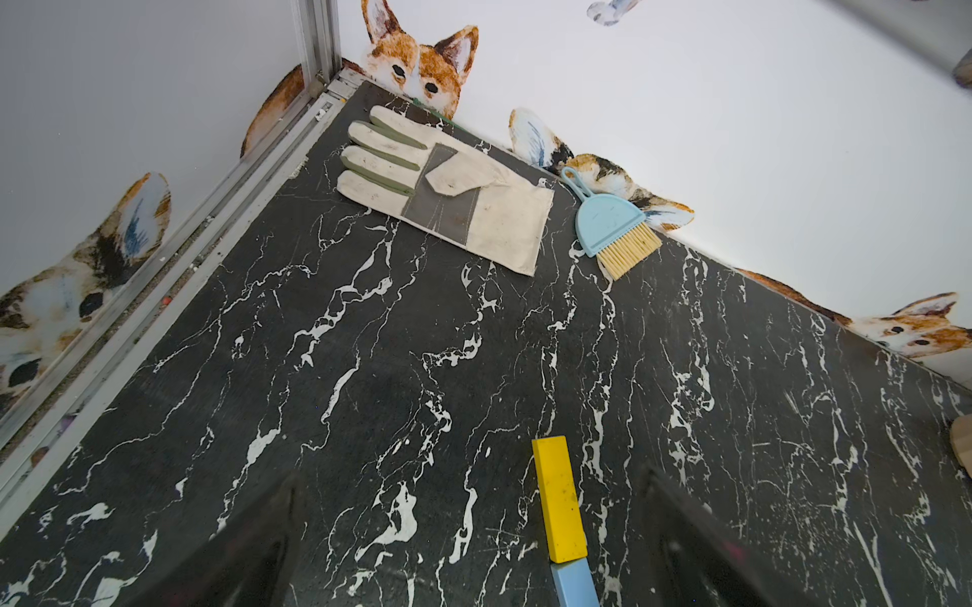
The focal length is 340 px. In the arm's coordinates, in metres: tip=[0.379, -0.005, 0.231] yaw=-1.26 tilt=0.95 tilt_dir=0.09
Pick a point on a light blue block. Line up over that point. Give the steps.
Light blue block: at (572, 574)
Where the gripper would land: (401, 478)
Offset right in the picture ≈ 0.141 m
Offset up in the picture ≈ -0.066 m
Picture right, in the arm's axes = (cos(yaw), sin(yaw)) = (cos(-1.26), sin(-1.26)) = (0.306, -0.952)
Picture up, in the arm's axes = (-sin(yaw), cos(yaw)) = (0.952, 0.306)
Move = offset right × picture right + offset up × picture up = 0.141 × (0.306, -0.952) + (-0.066) × (0.952, 0.306) = (-0.020, -0.154) m
Goal = tip + move = (0.379, -0.005) + (-0.020, -0.154) = (0.359, -0.159) m
Length of the move = √((-0.020)² + (-0.154)²) = 0.155 m
Lined up before moving (within 0.02 m)? 0.155 ≥ 0.02, so no
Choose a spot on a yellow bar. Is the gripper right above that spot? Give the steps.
Yellow bar: at (555, 477)
Where the gripper would land: (401, 478)
Offset right in the picture ≈ 0.133 m
Offset up in the picture ≈ 0.000 m
Picture right, in the arm's axes = (cos(yaw), sin(yaw)) = (cos(-1.26), sin(-1.26)) = (0.306, -0.952)
Picture up, in the arm's axes = (-sin(yaw), cos(yaw)) = (0.952, 0.306)
Move = offset right × picture right + offset up × picture up = 0.133 × (0.306, -0.952) + 0.000 × (0.952, 0.306) = (0.041, -0.127) m
Goal = tip + move = (0.379, -0.005) + (0.041, -0.127) = (0.420, -0.132) m
Length of the move = √(0.041² + (-0.127)²) = 0.133 m
Lined up (within 0.02 m)? 0.133 ≥ 0.02, so no
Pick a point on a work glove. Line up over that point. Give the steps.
Work glove: at (416, 173)
Where the gripper would land: (401, 478)
Offset right in the picture ≈ -0.010 m, after correcting for the viewing angle (in raw pixels, the point is right of the landing spot)
Offset up in the picture ≈ 0.302 m
Picture right, in the arm's axes = (cos(yaw), sin(yaw)) = (cos(-1.26), sin(-1.26)) = (0.306, -0.952)
Picture up, in the arm's axes = (-sin(yaw), cos(yaw)) = (0.952, 0.306)
Move = offset right × picture right + offset up × picture up = -0.010 × (0.306, -0.952) + 0.302 × (0.952, 0.306) = (0.284, 0.102) m
Goal = tip + move = (0.379, -0.005) + (0.284, 0.102) = (0.663, 0.097) m
Length of the move = √(0.284² + 0.102²) = 0.302 m
Lined up before moving (within 0.02 m)? 0.302 ≥ 0.02, so no
